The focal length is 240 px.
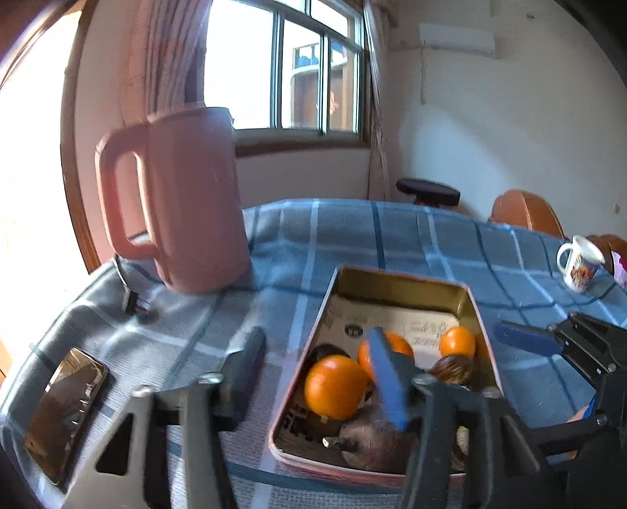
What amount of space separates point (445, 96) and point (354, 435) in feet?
9.089

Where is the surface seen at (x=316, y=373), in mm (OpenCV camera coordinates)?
(1, 61, 132)

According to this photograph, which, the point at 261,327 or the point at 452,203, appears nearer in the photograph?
the point at 261,327

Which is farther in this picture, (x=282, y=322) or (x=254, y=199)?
(x=254, y=199)

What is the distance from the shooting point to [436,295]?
0.807 ft

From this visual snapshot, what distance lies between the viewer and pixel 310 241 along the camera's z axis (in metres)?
0.374

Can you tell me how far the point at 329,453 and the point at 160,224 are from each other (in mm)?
281

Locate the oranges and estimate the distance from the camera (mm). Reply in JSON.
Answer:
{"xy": [333, 385], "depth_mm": 123}

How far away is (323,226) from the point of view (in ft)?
1.260

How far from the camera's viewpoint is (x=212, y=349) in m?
0.206

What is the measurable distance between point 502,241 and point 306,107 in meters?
1.664

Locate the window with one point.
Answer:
(297,74)

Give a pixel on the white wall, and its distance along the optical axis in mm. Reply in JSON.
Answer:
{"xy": [490, 129], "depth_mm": 1603}

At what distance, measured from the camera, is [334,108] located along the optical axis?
1.765 m

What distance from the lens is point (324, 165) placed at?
5.485 feet

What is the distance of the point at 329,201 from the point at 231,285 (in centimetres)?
23.0

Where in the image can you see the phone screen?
(64, 407)

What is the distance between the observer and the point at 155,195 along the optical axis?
8.58 inches

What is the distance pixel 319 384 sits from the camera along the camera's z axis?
0.125 meters

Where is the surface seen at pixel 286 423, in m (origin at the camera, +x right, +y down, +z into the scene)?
(-0.020, 0.105, 0.140)

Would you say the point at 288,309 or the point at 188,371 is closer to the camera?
the point at 188,371
